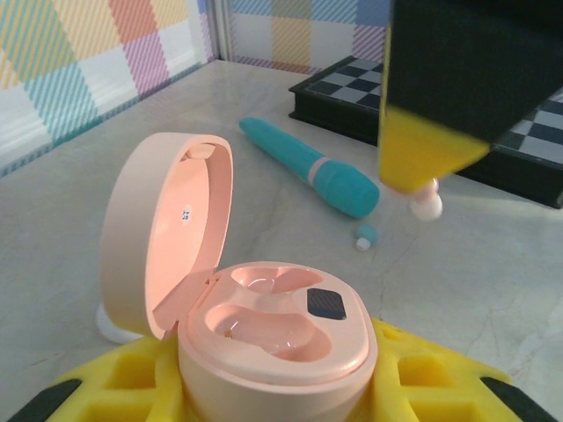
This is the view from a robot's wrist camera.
Is the open pink pebble-shaped charging case at (274, 338) further away from the camera than the point at (511, 96)? (yes/no) No.
Could you estimate how far the point at (547, 147) is from the camera (mm)? A rough figure will do. Leave out the unit. 369
Tell me the distance between the camera and the point at (66, 214). Give it in mm. A rough figure will do. Leave out the unit. 370
Ranking the point at (375, 200) and the point at (48, 381) by distance from the camera, which comes out farther? point at (375, 200)
How far into the scene is the point at (212, 60), counting from the camera (mm)? A rough figure will do. Leave out the unit. 775
